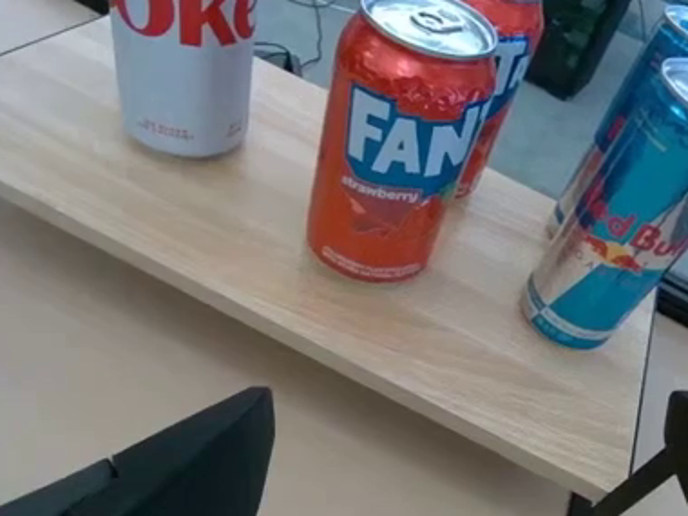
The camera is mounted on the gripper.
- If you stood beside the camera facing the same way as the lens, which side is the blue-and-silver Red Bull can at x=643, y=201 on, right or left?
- Right
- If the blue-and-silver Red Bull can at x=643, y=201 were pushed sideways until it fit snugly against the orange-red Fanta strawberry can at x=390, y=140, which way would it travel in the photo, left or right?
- Left
